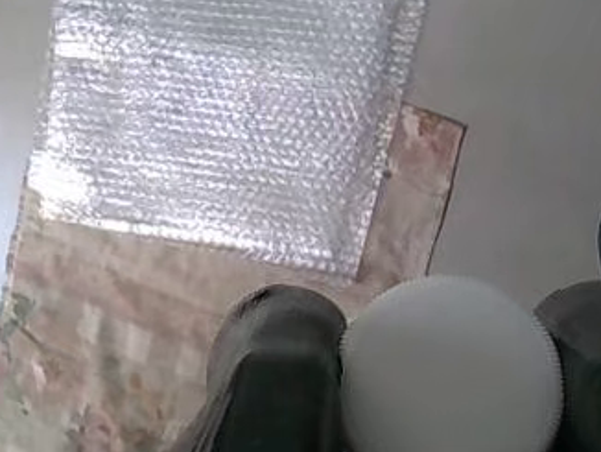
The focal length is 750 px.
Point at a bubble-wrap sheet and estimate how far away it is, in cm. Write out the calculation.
Location: (233, 48)
Edges: (52, 38), (399, 107)
Size in the image = sqrt((399 - 52)^2 + (107 - 38)^2) = 354 px
Actual size ≈ 31.9 cm
Depth = focal length * actual size / size in the image = 750 * 31.9 / 354 = 67.6 cm
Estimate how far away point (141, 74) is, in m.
0.65
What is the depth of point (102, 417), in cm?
74.5
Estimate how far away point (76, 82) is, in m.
0.66
